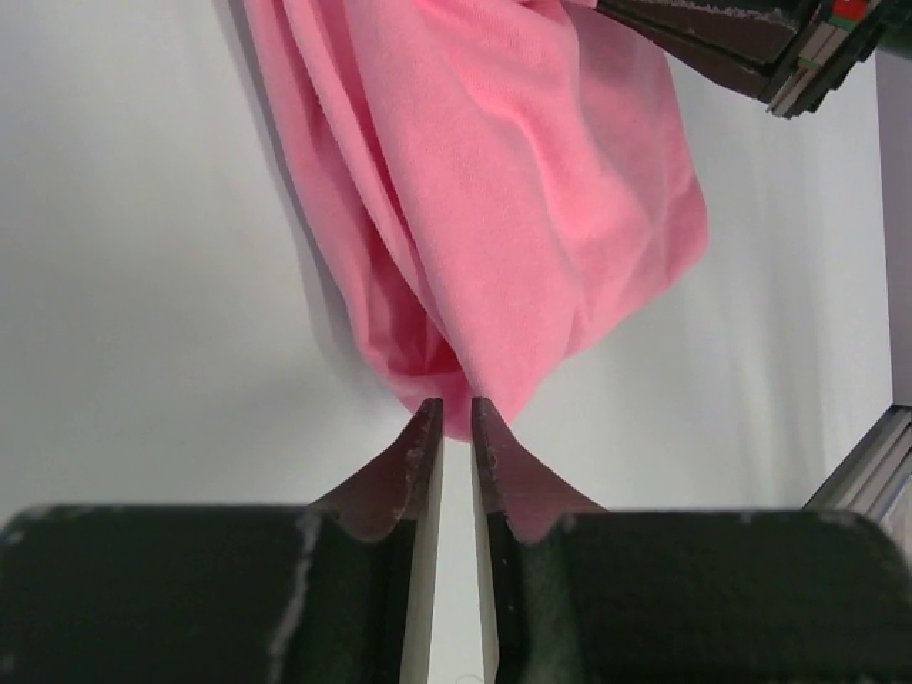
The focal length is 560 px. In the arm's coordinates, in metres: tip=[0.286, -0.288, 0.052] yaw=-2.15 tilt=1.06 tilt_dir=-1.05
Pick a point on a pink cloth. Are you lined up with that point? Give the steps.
Pink cloth: at (489, 160)
Where the gripper would land if it went straight down: (373, 402)
Offset right in the image ~ 0.025 m
Offset up in the image ~ 0.077 m
Image right, in the arm's axes = (cos(yaw), sin(yaw)) = (cos(-2.15), sin(-2.15)) = (-0.547, -0.837)
Image up, in the arm's axes = (-sin(yaw), cos(yaw)) = (0.837, -0.547)
Move = offset right * image right + offset up * image up = 0.025 * (-0.547, -0.837) + 0.077 * (0.837, -0.547) = (0.051, -0.063) m
New position = tip + move = (0.286, -0.288) + (0.051, -0.063) = (0.337, -0.351) m
Length of the move = sqrt(0.051**2 + (-0.063)**2) = 0.081 m
Lined up (within 0.02 m)? 0.081 >= 0.02, so no
